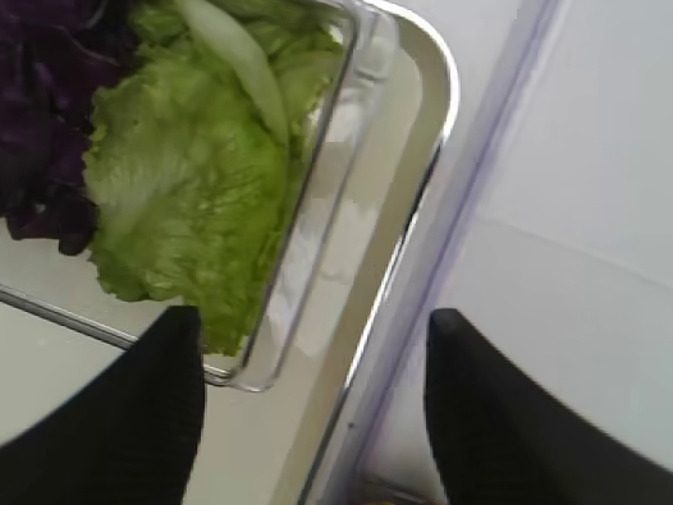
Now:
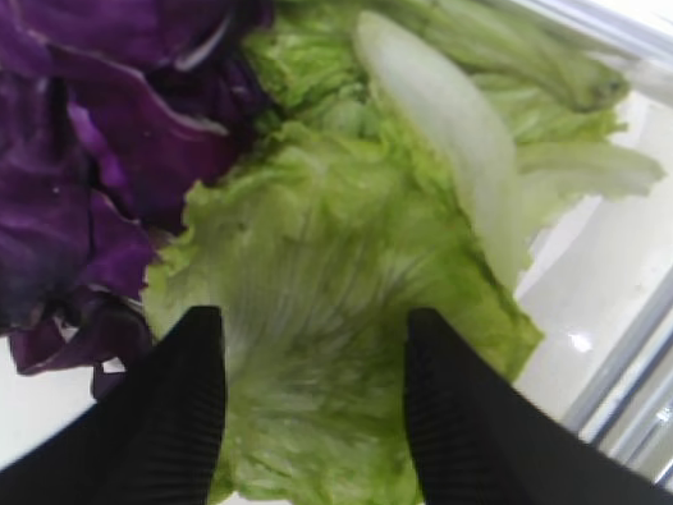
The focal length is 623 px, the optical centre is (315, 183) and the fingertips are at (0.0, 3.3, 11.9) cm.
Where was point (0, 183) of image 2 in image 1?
out of view
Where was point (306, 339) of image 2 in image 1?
[177, 185]
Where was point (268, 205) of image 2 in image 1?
[144, 101]
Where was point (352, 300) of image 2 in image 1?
[198, 157]
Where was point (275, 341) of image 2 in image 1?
[160, 190]
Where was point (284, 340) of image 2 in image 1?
[165, 189]
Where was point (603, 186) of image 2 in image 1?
[323, 77]
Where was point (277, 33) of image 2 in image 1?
[143, 9]
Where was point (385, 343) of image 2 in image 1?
[220, 179]
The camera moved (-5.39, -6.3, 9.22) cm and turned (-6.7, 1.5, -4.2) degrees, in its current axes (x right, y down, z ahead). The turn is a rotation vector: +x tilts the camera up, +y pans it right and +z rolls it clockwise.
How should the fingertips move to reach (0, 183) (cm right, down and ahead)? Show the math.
In image 1: out of view, so can't triangulate
Estimated depth ≈ 13.6 cm
Right of the camera = (x − centre x) × depth ÷ focal length = (0 − 315) × 13.6 ÷ 623 = -6.9 cm
Down from the camera = (y − centre y) × depth ÷ focal length = (183 − 183) × 13.6 ÷ 623 = 0.0 cm
Offset = (right, down, depth) − fingertips = (-6.9, 0.0, 13.6) − (0.0, 3.3, 11.9) = (-6.9, -3.3, 1.7) cm
Between the fingers? no
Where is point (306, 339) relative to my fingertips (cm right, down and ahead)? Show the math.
In image 1: (177, 185)
Lens distortion: small
Without the rotation = (177, 185) rotated by (6.7, -1.5, 4.2) degrees = (162, 101)
Shift in y = 101 − 339 = -238 px
Pixels from centre = 101 − 183 = -82 px
Depth = (focal length × move down − pixels from centre × move ahead) ÷ shift = (623 × (-6.3) − (-82) × 9.22) ÷ (-238) = (-3924.9 − (-756.04)) ÷ (-238) = -3168.86 ÷ (-238) = 13.3 cm
Right of the camera = (x − centre x) × depth ÷ focal length = (306 − 315) × 13.3 ÷ 623 = -0.2 cm
Down from the camera = (y − centre y) × depth ÷ focal length = (339 − 183) × 13.3 ÷ 623 = 3.3 cm
Offset = (right, down, depth) − fingertips = (-0.2, 3.3, 13.3) − (0.0, 3.3, 11.9) = (-0.2, 0.0, 1.4) cm
Between the fingers? maybe
